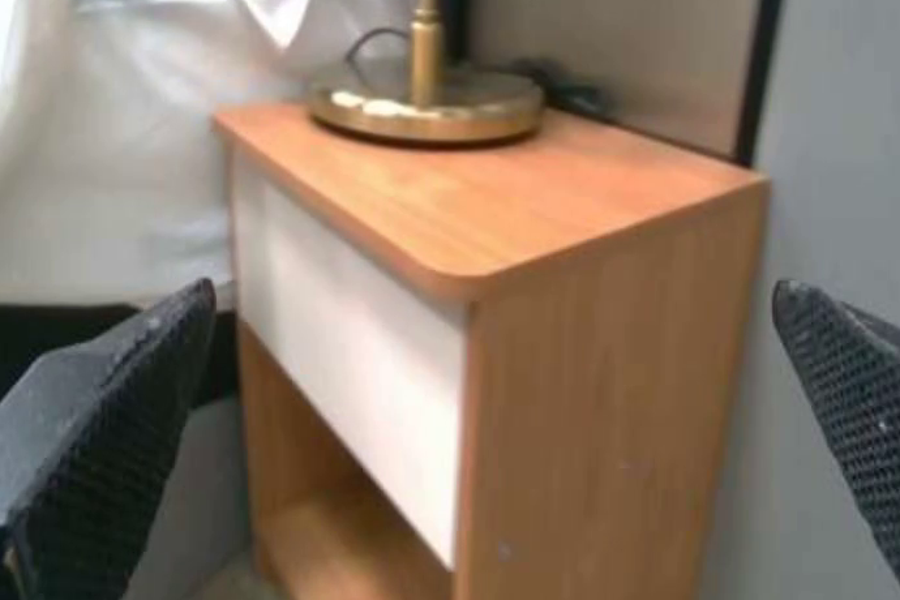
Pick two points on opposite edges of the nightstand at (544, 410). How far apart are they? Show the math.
Physical size: about 53.3 cm
Opposite edges: (242, 402), (727, 416)
Apparent size = sqrt((727 - 242)^2 + (416 - 402)^2) = 485 px
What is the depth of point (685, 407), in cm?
58.7
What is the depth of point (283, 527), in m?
0.803
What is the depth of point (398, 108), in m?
0.569
